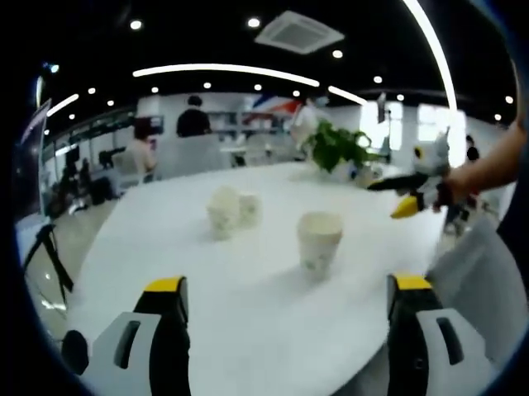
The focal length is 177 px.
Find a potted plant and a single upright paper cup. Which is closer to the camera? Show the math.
Potted plant: pixel (335, 147), depth ≈ 75.3 cm
Single upright paper cup: pixel (319, 243), depth ≈ 23.6 cm
Comparison: 23.6 < 75.3
Answer: single upright paper cup
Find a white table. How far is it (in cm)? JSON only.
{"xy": [247, 330], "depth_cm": 18.2}
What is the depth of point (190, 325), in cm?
17.3
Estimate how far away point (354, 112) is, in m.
5.267
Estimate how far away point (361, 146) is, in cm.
74.0
